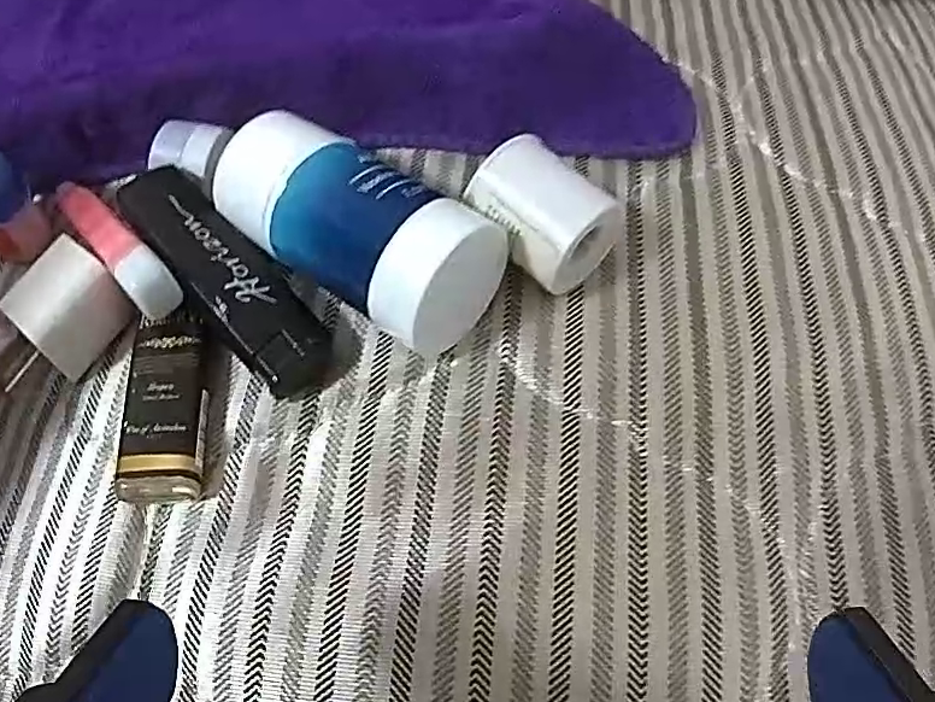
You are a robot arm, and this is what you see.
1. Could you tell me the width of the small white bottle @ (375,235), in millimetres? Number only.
32
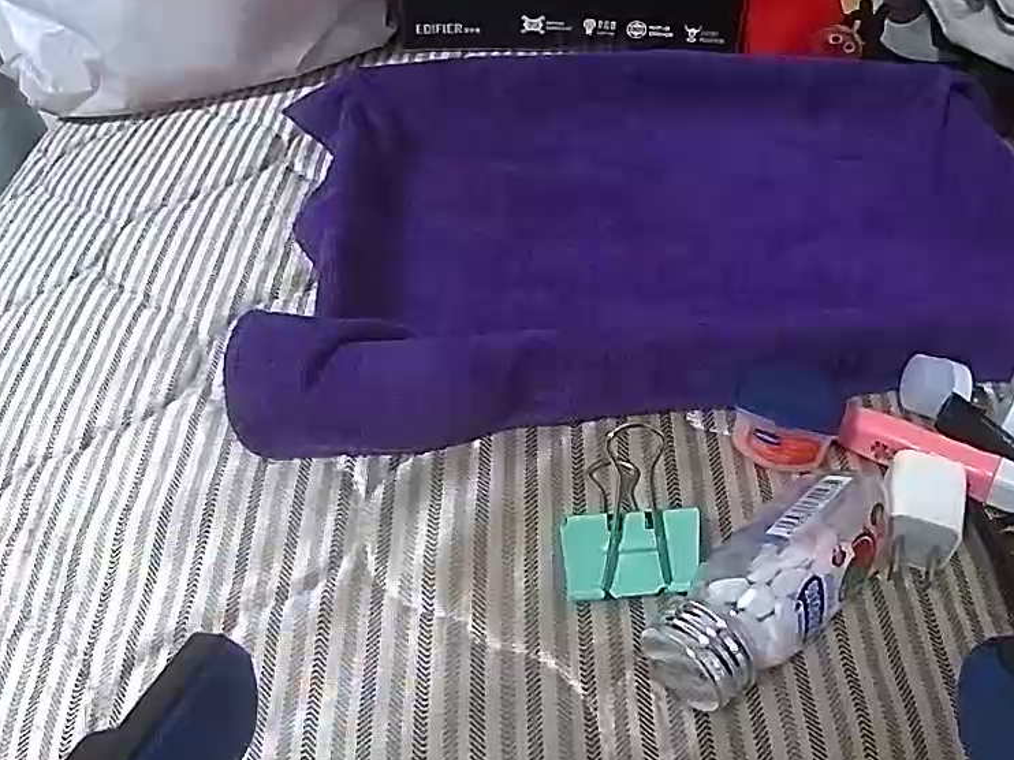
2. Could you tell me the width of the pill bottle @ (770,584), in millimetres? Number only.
37
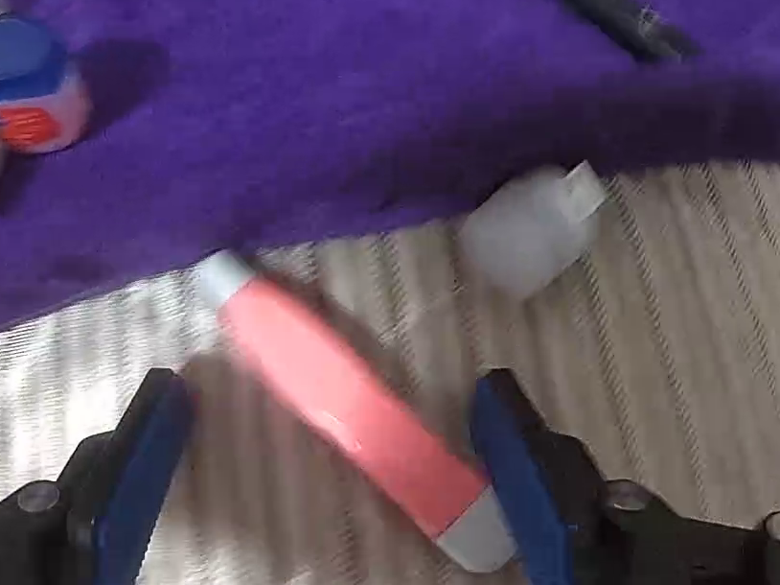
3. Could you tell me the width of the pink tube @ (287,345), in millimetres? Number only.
16
